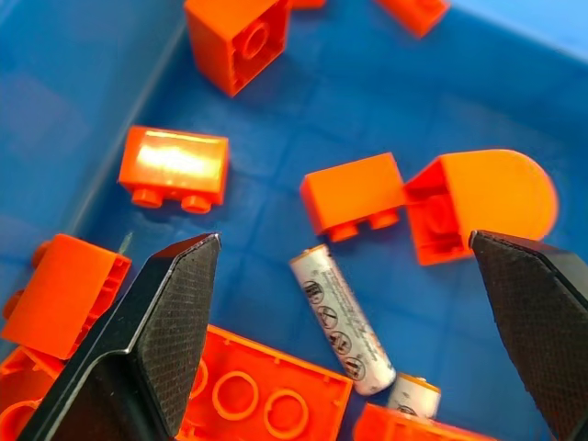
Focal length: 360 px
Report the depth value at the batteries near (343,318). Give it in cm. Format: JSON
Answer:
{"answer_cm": 12.0}
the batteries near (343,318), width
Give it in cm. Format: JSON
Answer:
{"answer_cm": 1.4}
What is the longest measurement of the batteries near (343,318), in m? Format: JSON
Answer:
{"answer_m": 0.052}
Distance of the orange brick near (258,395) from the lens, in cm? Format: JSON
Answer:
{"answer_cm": 10.8}
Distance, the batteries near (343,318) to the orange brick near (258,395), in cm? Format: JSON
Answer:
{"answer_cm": 3.6}
